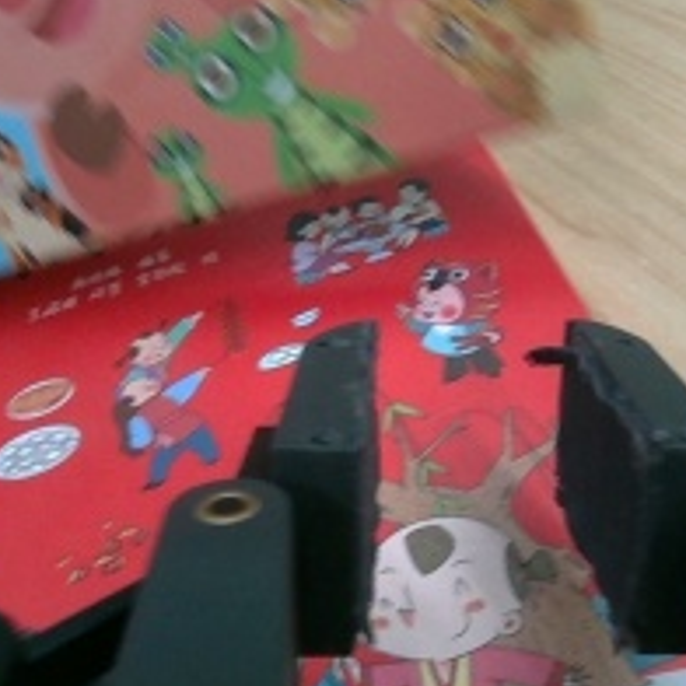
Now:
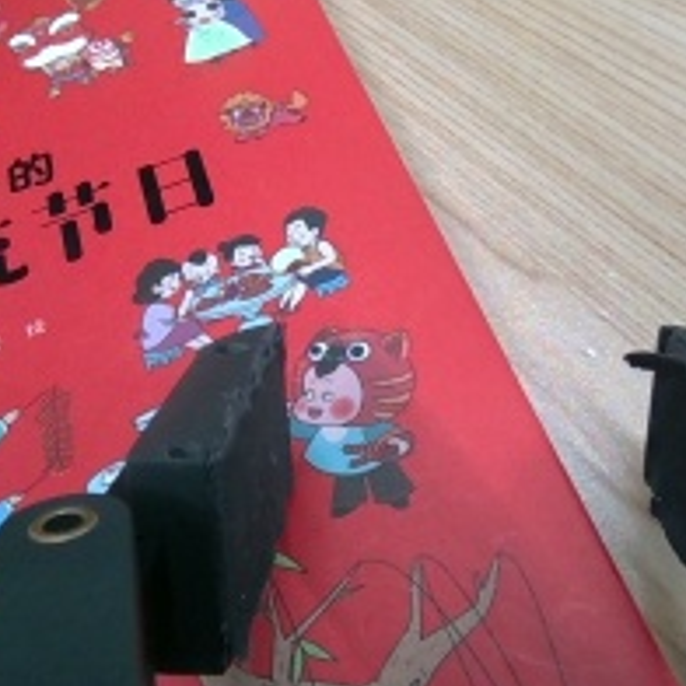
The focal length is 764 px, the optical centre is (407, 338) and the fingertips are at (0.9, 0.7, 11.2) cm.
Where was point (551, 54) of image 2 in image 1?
[597, 77]
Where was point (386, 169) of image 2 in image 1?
[476, 154]
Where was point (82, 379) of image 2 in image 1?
[249, 292]
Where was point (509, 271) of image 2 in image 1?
[568, 231]
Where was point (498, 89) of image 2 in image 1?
[556, 102]
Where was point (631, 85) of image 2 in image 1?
[662, 100]
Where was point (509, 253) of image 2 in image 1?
[568, 219]
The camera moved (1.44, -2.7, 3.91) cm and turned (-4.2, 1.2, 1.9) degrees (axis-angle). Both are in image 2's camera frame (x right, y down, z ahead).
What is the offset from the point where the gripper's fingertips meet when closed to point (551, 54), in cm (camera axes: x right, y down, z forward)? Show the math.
Same point in image 1: (597, 77)
Lens distortion: small
Without the rotation = (597, 77) rotated by (4.2, -1.2, -1.9) degrees = (575, 8)
Parallax in y = 8 - 54 = -46 px
Pixels from centre = 8 - 338 = -330 px
Depth = (focal length * move down - pixels from centre * move ahead) / parallax = (764 * (-2.7) - (-330) * 3.91) / (-46) = (-2062.8 - (-1290.3)) / (-46) = -772.5 / (-46) = 16.8 cm
Right of the camera = (x - centre x) * depth / focal length = (551 - 407) * 16.8 / 764 = 3.2 cm
Down from the camera = (y - centre y) * depth / focal length = (54 - 338) * 16.8 / 764 = -6.2 cm
From the fingertips = (right, down, depth) - fingertips = (3.2, -6.2, 16.8) - (0.9, 0.7, 11.2) = (2.3, -6.9, 5.6) cm
Between the fingers? no
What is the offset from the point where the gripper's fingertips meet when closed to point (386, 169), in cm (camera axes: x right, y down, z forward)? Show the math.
Same point in image 1: (476, 154)
Lens distortion: small
Without the rotation = (476, 154) rotated by (4.2, -1.2, -1.9) degrees = (454, 92)
Parallax in y = 92 - 169 = -77 px
Pixels from centre = 92 - 338 = -246 px
Depth = (focal length * move down - pixels from centre * move ahead) / parallax = (764 * (-2.7) - (-246) * 3.91) / (-77) = (-2062.8 - (-961.86)) / (-77) = -1100.94 / (-77) = 14.3 cm
Right of the camera = (x - centre x) * depth / focal length = (386 - 407) * 14.3 / 764 = -0.4 cm
Down from the camera = (y - centre y) * depth / focal length = (169 - 338) * 14.3 / 764 = -3.2 cm
From the fingertips = (right, down, depth) - fingertips = (-0.4, -3.2, 14.3) - (0.9, 0.7, 11.2) = (-1.3, -3.9, 3.1) cm
Between the fingers? no
